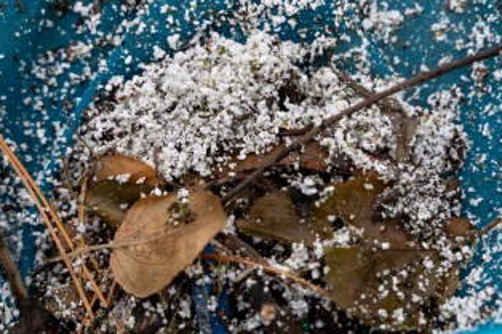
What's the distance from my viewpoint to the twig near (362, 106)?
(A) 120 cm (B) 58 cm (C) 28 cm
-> (C)
